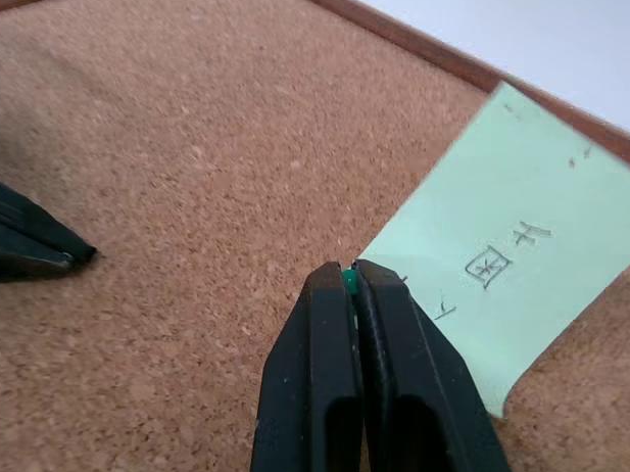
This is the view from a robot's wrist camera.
Looking at the spot at (94, 375) and the spot at (373, 346), the one further back is the spot at (94, 375).
Depth-wise, of the spot at (107, 132) and the spot at (499, 229), the nearer is the spot at (499, 229).
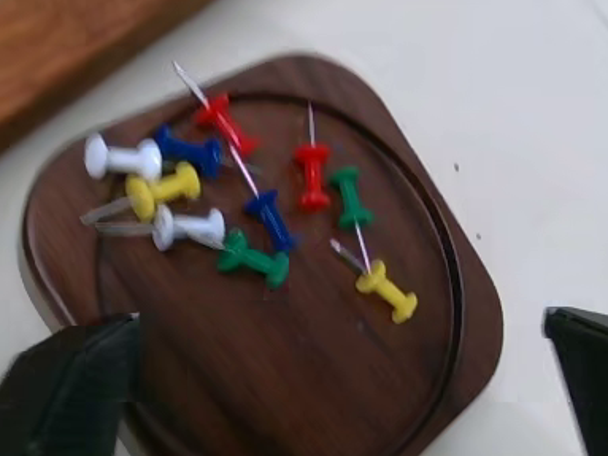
Looking at the tray at (289, 372) and the spot at (5, 423), the one further back is the tray at (289, 372).
Depth-wise, of the spot at (259, 343) and the spot at (408, 200), the nearer is the spot at (259, 343).
